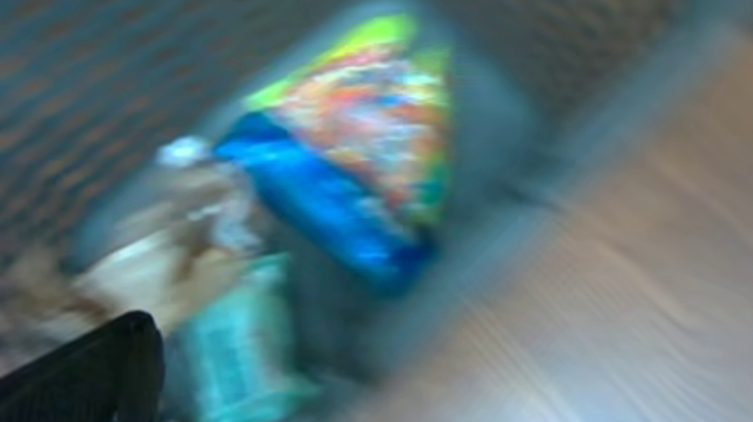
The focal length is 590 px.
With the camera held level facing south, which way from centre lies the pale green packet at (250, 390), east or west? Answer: East.
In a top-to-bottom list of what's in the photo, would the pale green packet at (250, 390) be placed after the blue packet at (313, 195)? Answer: Yes.
